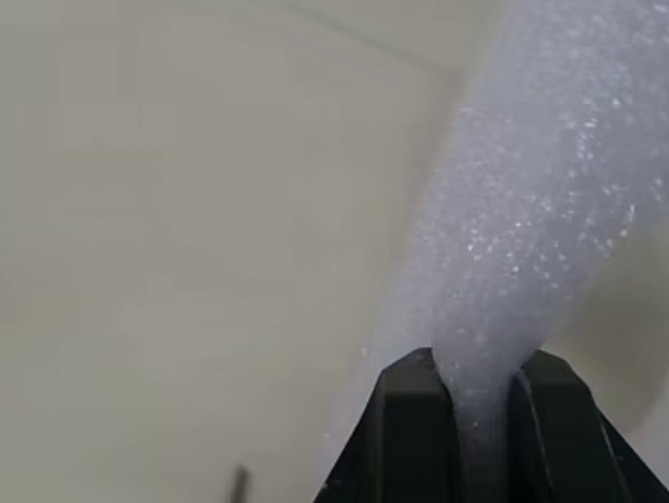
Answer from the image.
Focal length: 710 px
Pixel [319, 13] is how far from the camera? Looks like 27.1 cm.
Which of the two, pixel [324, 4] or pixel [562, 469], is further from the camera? It would be pixel [324, 4].
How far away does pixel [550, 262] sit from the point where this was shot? I'd estimate 7.9 cm.
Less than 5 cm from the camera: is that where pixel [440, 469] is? no
